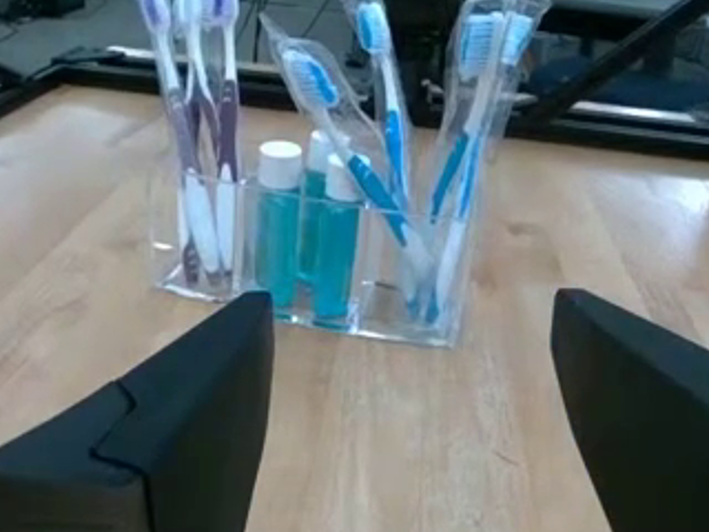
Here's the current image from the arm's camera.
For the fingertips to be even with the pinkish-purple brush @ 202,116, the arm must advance 0.31 metres.
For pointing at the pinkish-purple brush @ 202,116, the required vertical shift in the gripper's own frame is down.
